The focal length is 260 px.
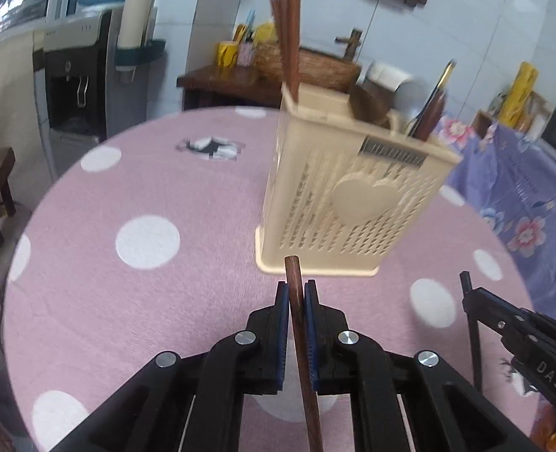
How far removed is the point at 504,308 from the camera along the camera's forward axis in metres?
0.11

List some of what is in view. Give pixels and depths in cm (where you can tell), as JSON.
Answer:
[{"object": "bench", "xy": [170, 277], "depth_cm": 21.6}, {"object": "brown wooden chopstick", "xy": [302, 344]}, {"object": "cream utensil holder", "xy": [351, 202], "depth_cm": 18.5}]

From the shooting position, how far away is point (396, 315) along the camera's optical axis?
0.761 ft

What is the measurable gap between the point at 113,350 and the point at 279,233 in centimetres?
16.9

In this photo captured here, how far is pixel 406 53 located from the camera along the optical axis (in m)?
0.87

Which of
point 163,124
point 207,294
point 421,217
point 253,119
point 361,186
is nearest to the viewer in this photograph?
point 361,186

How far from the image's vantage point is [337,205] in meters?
0.19

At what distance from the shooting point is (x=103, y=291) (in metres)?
0.19

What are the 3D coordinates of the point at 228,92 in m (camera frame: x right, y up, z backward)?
(-0.160, 0.414, -0.722)

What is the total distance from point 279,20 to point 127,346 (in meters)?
0.27

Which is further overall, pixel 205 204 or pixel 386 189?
pixel 205 204

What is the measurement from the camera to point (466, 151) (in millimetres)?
651

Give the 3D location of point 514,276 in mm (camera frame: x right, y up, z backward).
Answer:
(436, -97, -319)

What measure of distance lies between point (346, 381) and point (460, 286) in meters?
0.31

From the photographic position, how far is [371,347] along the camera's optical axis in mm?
69

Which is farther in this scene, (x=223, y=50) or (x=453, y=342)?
(x=223, y=50)

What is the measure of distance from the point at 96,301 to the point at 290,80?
23.9 centimetres

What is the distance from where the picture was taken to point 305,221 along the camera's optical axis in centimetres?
20.0
